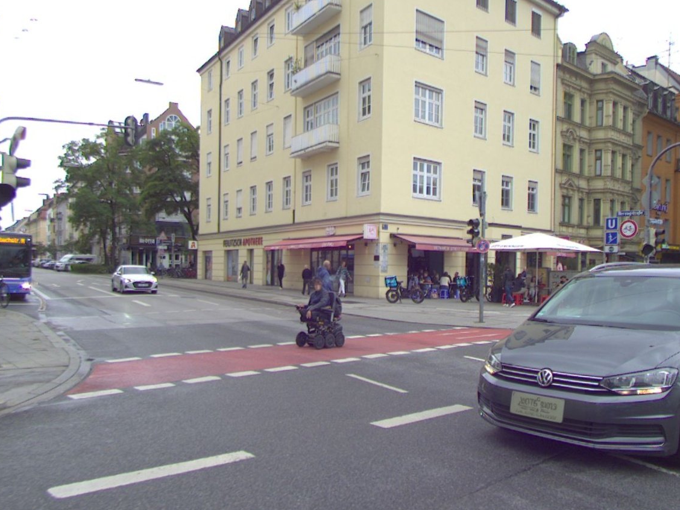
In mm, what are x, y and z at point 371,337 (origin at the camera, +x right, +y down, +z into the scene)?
(699, 1760, 13257)

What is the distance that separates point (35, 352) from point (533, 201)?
3287cm

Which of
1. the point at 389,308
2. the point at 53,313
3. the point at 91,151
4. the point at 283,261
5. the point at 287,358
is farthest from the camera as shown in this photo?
the point at 91,151

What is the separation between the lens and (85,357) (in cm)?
989

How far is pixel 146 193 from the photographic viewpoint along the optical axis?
5376cm

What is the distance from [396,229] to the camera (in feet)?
94.8

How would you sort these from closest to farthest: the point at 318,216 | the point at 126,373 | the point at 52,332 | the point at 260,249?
the point at 126,373
the point at 52,332
the point at 318,216
the point at 260,249

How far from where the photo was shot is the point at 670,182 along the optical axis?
2063 inches

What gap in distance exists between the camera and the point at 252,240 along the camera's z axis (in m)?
41.4

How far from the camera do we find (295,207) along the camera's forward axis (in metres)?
36.0

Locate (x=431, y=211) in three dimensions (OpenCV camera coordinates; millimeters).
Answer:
(4701, -2118, 30802)

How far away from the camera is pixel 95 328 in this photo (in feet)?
47.0

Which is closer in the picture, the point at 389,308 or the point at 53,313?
the point at 53,313

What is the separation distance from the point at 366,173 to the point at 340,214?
2519 mm

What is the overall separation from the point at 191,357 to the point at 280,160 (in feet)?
95.9

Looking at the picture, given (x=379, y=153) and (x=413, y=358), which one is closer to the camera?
(x=413, y=358)

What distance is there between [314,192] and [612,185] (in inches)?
836

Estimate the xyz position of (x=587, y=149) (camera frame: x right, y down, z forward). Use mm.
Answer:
(17096, -6997, 42130)

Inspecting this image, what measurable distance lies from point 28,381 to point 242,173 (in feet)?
121

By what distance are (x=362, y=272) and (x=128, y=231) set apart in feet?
156

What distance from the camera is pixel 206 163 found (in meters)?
50.3

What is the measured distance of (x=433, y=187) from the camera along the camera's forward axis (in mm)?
31049
